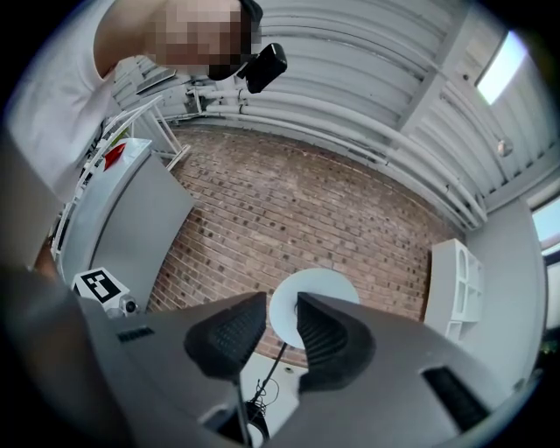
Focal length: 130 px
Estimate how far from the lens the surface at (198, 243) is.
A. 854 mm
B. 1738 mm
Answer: A.
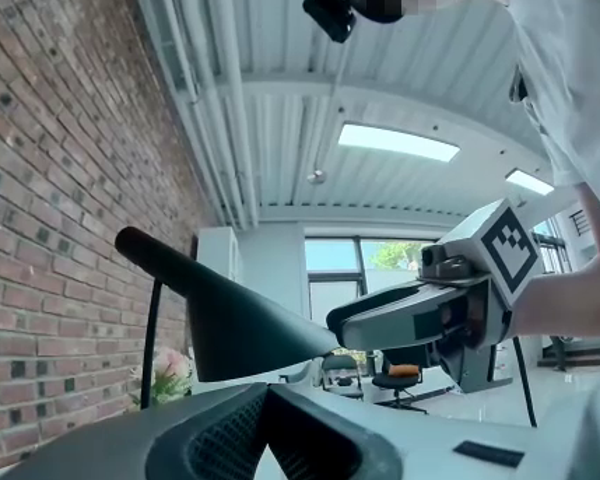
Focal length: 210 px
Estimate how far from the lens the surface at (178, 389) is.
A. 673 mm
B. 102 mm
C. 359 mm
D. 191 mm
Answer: C.
